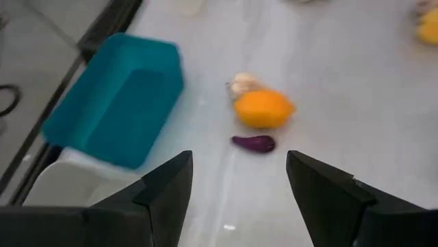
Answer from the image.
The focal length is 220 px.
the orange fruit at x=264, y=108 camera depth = 273 millimetres
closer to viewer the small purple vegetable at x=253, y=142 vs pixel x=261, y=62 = the small purple vegetable at x=253, y=142
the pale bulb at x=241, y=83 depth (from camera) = 303 millimetres
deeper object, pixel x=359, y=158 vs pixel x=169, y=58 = pixel x=169, y=58
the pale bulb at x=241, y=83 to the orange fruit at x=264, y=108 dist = 53 millimetres
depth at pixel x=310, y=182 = 87 millimetres
